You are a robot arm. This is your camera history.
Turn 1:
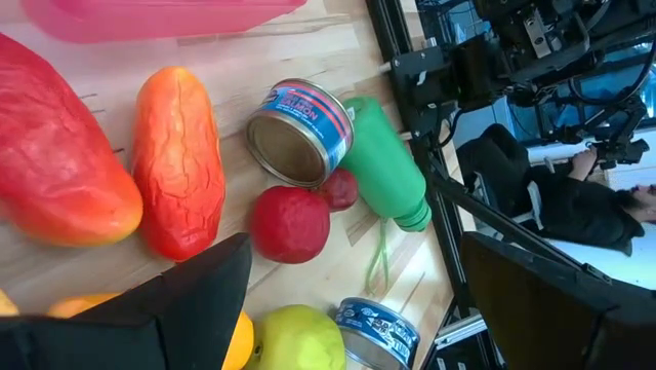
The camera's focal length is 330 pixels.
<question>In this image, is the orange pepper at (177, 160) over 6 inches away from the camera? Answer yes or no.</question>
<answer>yes</answer>
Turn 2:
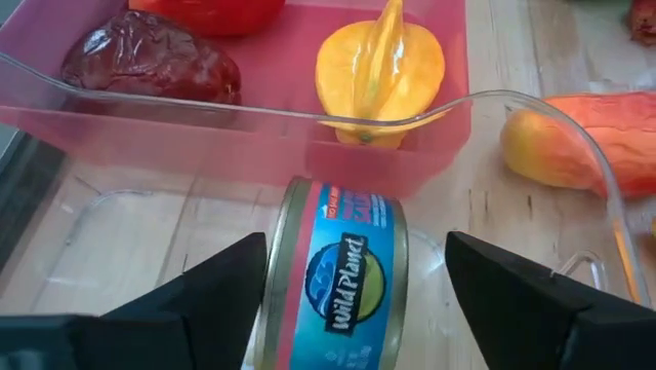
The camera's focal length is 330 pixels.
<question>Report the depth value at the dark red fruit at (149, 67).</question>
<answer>6.4 inches</answer>
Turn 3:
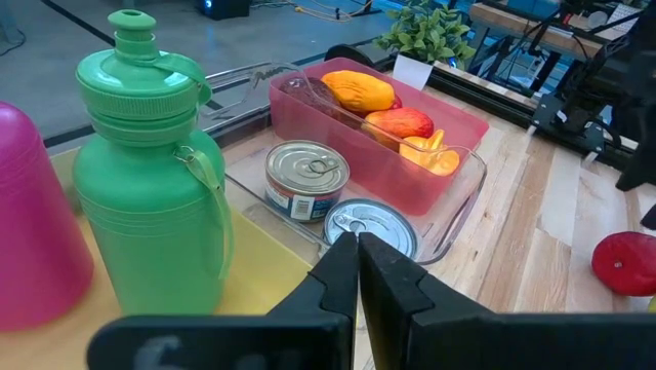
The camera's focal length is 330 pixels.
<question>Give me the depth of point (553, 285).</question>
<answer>13.6 inches</answer>
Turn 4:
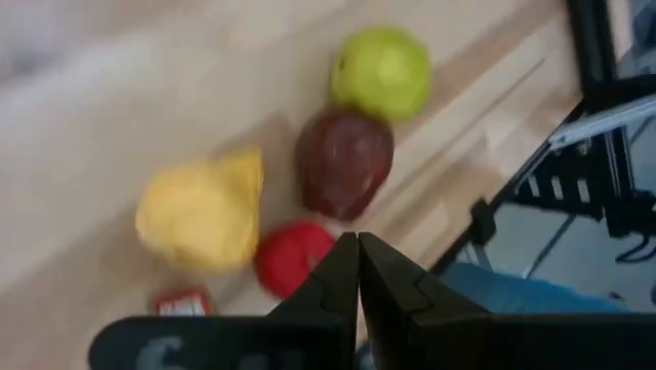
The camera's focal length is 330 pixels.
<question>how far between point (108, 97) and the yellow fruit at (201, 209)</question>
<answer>3.9 inches</answer>
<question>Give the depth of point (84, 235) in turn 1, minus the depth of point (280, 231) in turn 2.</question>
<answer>2.2 inches</answer>
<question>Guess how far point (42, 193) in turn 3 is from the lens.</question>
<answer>7.3 inches</answer>
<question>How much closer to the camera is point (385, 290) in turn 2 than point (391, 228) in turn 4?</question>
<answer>9.4 inches</answer>
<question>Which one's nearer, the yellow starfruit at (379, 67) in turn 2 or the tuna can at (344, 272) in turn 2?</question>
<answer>the tuna can</answer>
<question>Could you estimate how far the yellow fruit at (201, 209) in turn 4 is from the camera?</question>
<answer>6.9 inches</answer>
